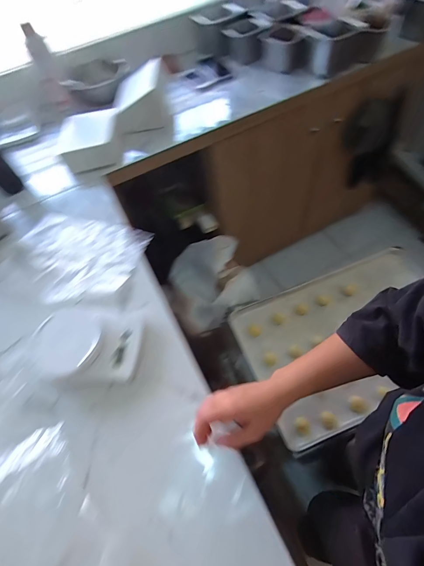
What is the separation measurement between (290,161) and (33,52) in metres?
0.98

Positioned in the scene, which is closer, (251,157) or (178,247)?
(178,247)

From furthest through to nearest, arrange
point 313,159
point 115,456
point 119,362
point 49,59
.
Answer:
point 313,159 → point 49,59 → point 119,362 → point 115,456

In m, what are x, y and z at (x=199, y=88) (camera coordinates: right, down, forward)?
(-0.042, -0.657, 1.005)

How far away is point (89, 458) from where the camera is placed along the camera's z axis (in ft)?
1.44

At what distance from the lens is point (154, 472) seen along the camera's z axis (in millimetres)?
432

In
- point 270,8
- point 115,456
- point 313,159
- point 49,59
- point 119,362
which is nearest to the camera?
point 115,456

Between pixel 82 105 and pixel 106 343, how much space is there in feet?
2.71

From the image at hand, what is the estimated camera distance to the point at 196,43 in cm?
108.9

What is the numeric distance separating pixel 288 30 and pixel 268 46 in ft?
0.27

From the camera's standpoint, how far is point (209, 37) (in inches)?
41.06

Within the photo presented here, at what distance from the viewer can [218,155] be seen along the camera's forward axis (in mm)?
1350

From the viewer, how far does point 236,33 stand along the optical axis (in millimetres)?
957

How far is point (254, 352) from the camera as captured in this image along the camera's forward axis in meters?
0.84

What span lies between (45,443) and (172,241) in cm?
82.7

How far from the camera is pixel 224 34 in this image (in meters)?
1.00

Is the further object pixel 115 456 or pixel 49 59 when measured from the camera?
pixel 49 59

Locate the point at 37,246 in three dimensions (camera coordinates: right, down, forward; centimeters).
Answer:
(-39.9, -8.4, 68.1)

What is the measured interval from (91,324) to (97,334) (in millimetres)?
26

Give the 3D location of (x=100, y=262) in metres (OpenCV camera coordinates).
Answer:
(-0.240, -0.044, 0.639)

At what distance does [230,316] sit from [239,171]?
85.4 cm

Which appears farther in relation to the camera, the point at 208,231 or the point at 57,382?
the point at 208,231

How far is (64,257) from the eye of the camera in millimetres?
657
